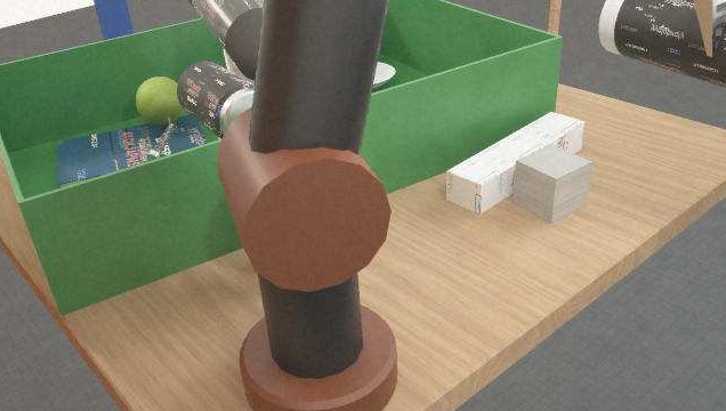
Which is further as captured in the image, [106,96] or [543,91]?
[106,96]

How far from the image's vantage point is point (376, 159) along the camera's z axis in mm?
717

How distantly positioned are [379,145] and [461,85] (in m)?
0.114

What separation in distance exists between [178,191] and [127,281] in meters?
0.099

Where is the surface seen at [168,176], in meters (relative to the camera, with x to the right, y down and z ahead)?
(-0.174, -0.026, 0.595)

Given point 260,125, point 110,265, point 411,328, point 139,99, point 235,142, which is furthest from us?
point 139,99

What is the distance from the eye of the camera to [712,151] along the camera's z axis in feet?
2.584

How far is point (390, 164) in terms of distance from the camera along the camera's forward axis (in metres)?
0.732

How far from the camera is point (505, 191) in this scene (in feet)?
2.361

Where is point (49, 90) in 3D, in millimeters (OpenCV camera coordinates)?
(-419, -154, 883)

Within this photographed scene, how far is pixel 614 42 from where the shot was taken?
548mm

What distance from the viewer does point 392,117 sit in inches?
27.72

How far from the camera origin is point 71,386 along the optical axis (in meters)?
1.638

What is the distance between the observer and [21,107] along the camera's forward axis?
0.872 m

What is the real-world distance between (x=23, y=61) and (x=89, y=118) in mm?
114

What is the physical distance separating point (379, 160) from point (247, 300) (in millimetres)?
216

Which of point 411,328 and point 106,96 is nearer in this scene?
point 411,328
